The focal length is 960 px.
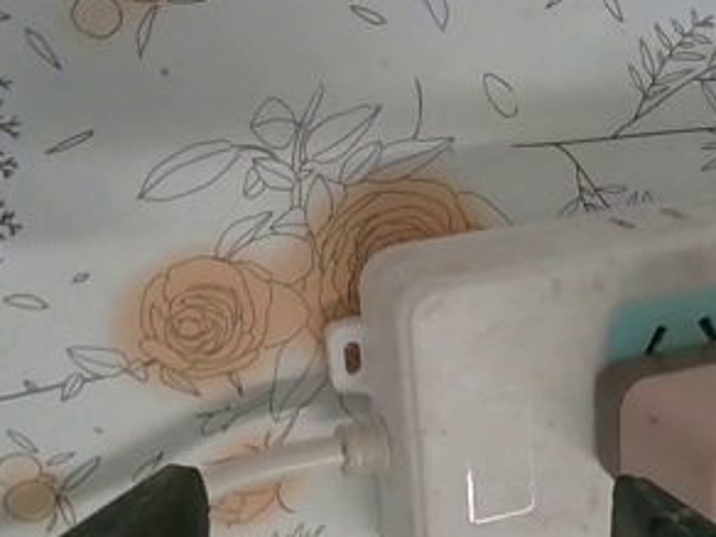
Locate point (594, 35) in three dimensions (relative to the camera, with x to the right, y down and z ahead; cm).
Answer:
(5.0, -4.9, 20.8)

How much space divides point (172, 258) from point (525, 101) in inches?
3.19

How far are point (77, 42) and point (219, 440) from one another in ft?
0.28

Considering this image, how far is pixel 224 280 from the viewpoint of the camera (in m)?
0.20

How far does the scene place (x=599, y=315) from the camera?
0.19 m

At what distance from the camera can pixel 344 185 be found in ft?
0.66

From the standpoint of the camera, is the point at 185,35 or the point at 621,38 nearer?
the point at 185,35

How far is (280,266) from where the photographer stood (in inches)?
7.94

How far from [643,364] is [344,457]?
6.4 centimetres

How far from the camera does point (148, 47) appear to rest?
18.4 centimetres

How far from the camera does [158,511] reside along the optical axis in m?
0.12

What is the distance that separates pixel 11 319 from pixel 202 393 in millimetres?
41

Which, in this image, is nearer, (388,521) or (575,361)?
(575,361)

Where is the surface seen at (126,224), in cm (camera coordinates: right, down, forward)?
(-4.5, -0.8, 19.1)

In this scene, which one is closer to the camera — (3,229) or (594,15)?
(3,229)

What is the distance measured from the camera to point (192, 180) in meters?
0.19

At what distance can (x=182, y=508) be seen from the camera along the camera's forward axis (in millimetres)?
131

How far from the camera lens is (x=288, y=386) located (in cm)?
20.9

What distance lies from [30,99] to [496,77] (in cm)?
9.2

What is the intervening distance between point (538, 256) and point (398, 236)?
0.112 feet

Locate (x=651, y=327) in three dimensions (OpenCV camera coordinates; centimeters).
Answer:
(6.0, 1.2, 19.4)
